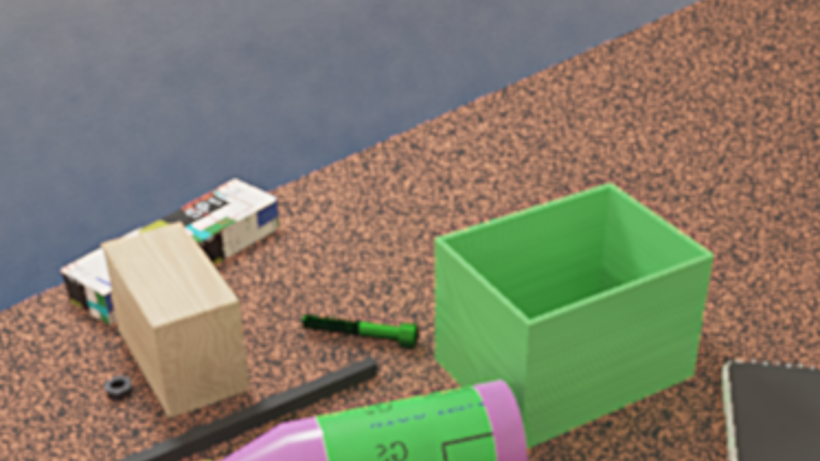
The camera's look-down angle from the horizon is 32 degrees.
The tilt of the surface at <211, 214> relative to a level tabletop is 0 degrees.
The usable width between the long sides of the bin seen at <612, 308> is 0.083 m.
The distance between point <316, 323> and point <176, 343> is 0.098 m.
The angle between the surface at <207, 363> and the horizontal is 90 degrees.
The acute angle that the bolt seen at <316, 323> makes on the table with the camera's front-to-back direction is 75 degrees.
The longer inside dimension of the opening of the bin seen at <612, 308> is 0.113 m.
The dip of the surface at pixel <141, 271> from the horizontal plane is 0 degrees.
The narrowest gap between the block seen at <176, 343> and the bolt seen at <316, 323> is 0.044 m.
